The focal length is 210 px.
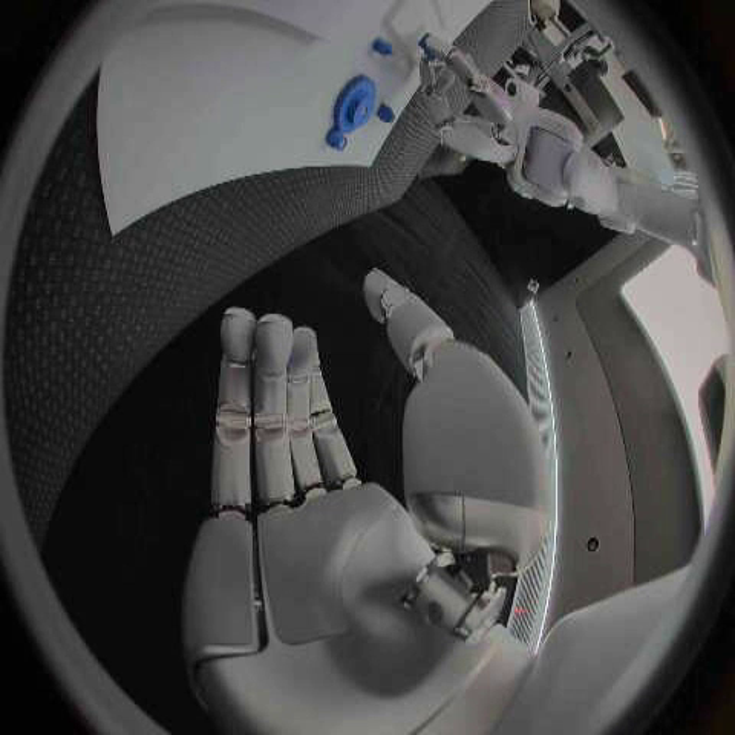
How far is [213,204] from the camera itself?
136 mm

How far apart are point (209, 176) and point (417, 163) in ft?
2.065

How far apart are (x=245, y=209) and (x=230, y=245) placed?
0.040m

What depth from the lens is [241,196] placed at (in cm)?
15.9

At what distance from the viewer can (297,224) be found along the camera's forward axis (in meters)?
0.289

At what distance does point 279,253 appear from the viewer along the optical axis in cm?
30.4

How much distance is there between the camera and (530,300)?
106.72 inches

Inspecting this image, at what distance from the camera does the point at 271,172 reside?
16.8 centimetres

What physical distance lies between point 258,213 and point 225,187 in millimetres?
64

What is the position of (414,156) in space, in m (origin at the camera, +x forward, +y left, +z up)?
(0.453, -0.147, 0.473)

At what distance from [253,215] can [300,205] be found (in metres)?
0.091

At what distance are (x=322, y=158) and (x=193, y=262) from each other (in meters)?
0.185

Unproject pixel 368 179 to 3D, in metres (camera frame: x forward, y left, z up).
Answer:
(0.369, -0.014, 0.318)

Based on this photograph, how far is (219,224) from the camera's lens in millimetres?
158

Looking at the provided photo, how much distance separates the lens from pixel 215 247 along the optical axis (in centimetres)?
17.2

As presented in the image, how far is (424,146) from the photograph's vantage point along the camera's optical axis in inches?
17.35

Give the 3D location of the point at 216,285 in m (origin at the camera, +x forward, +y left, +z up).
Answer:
(0.214, 0.183, 0.083)

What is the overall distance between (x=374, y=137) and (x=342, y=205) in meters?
0.136
